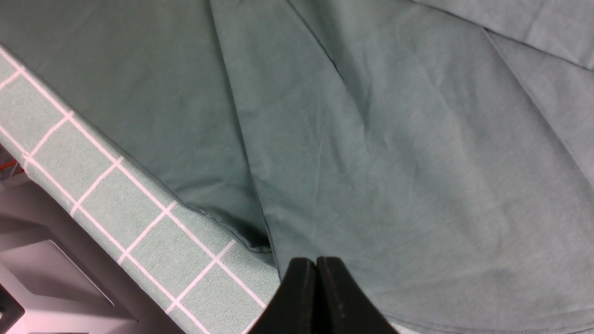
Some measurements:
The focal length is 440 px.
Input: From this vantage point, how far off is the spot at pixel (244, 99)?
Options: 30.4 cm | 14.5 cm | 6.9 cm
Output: 30.4 cm
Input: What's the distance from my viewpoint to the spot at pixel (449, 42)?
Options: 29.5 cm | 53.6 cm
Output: 29.5 cm
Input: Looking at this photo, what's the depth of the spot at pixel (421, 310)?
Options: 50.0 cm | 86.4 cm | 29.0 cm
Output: 29.0 cm
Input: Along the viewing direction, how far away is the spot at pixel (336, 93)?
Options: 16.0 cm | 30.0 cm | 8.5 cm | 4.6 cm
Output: 30.0 cm
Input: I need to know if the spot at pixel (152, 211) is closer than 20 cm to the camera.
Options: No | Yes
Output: No
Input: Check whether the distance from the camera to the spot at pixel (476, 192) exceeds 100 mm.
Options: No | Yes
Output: Yes
